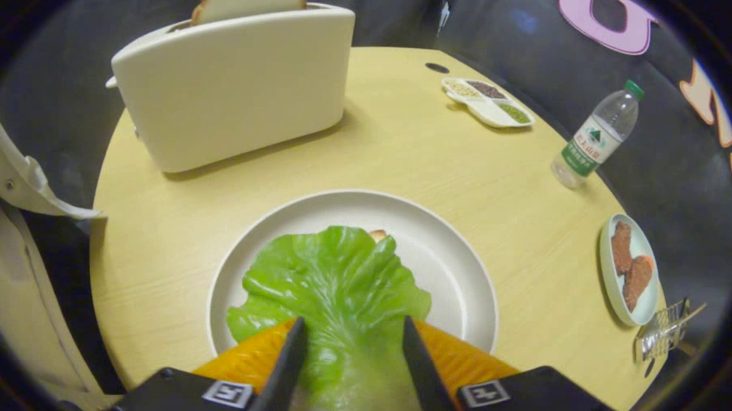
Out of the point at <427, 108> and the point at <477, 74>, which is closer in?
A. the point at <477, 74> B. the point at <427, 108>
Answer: B
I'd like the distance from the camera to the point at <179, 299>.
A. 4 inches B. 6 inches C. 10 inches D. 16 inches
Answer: B
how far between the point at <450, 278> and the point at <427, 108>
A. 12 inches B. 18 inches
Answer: A
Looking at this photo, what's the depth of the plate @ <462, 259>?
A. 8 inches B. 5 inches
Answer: A
